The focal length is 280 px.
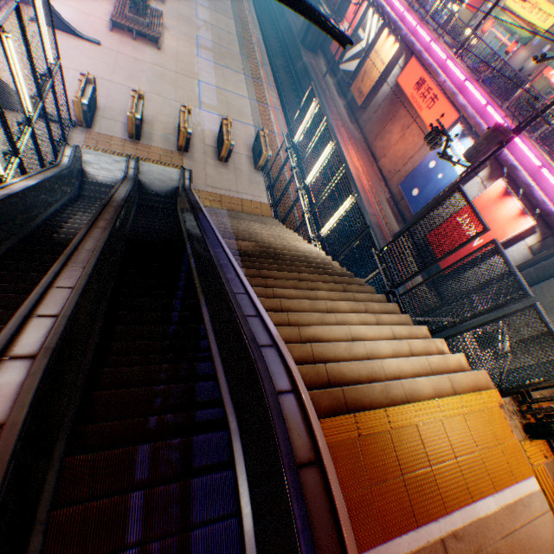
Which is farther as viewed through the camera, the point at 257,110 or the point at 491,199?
the point at 257,110

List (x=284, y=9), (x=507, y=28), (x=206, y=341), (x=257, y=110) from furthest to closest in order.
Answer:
1. (x=284, y=9)
2. (x=507, y=28)
3. (x=257, y=110)
4. (x=206, y=341)

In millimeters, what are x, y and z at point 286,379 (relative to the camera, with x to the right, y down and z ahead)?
(83, 937, 2529)

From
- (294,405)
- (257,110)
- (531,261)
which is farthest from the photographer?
(257,110)

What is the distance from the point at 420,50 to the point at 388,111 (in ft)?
11.8

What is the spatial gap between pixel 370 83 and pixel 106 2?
18.4m

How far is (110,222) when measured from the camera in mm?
5066

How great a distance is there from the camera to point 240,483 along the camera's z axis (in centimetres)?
255

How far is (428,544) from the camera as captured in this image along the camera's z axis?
2951 mm

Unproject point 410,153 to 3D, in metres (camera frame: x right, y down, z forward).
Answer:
(8.75, -8.07, 18.12)

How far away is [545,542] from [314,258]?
22.6 ft

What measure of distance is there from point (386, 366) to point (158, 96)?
1722 cm

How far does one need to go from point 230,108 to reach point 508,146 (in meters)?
15.1

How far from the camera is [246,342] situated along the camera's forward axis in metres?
2.81

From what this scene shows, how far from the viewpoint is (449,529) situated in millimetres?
3121

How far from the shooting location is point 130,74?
48.5 ft

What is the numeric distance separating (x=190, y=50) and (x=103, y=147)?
39.4ft

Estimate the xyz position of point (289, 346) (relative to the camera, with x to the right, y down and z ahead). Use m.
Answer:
(0.18, 1.01, 4.00)

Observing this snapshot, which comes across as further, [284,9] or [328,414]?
[284,9]

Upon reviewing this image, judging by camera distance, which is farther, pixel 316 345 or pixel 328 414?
pixel 316 345

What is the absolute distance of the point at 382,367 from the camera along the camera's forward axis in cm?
419

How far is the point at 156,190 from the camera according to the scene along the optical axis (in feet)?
38.0

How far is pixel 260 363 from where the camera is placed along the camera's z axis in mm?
2512
